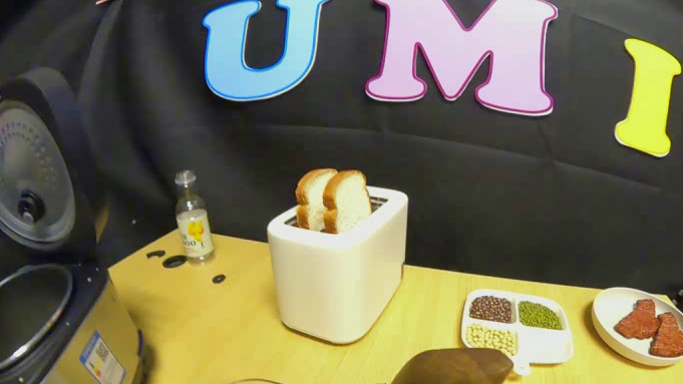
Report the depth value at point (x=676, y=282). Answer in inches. 18.9 inches.
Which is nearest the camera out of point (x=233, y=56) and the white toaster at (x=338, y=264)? The white toaster at (x=338, y=264).
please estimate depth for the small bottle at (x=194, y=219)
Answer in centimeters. 54.6 centimeters.
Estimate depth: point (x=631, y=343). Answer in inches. 10.5 inches.
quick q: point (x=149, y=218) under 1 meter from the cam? Yes.
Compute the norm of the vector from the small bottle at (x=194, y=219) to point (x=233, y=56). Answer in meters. 0.414 meters.
